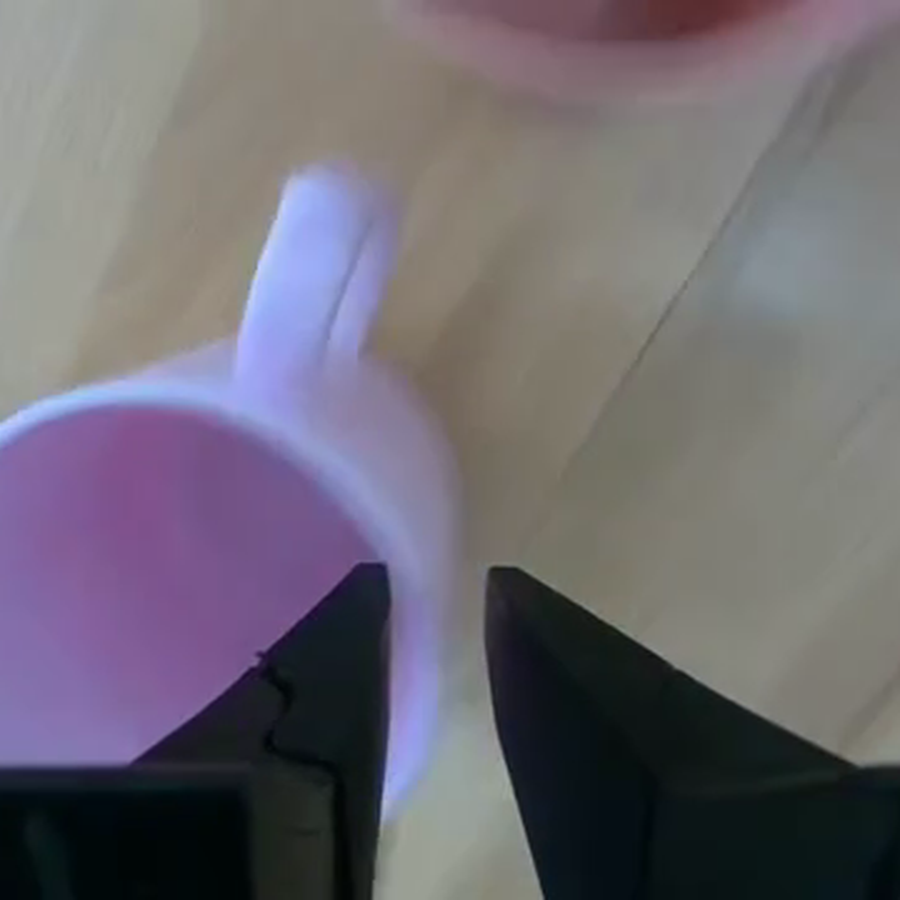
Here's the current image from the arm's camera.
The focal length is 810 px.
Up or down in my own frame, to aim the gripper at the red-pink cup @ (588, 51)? up
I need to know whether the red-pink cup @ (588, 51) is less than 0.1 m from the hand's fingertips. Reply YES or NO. NO
